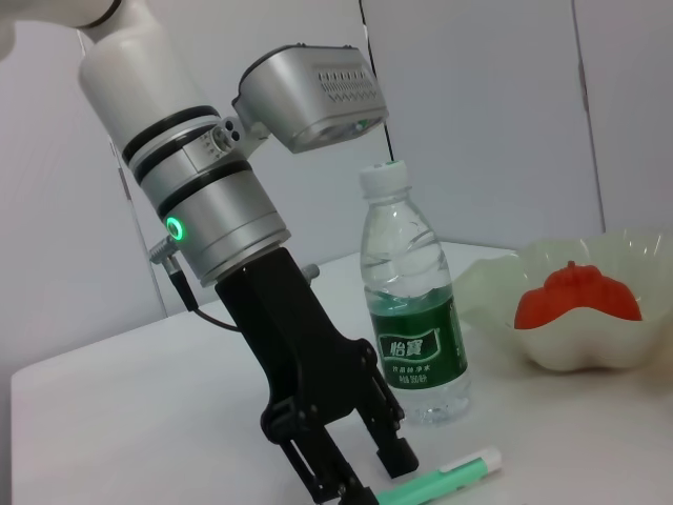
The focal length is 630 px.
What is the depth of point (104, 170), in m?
0.838
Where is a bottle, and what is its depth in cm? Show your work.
Location: (410, 321)
Edges: (383, 165), (435, 423)
Apparent size = √((435 − 383)² + (423 − 165)²) = 263 px
Actual size ≈ 17.6 cm
Depth = focal length × actual size ÷ apparent size = 630 × 17.6 ÷ 263 = 42.2 cm
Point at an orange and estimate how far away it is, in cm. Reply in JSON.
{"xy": [577, 296], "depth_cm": 45.1}
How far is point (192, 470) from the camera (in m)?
0.454
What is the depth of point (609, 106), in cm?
61.9
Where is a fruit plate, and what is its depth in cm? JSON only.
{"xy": [494, 289], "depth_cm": 56.1}
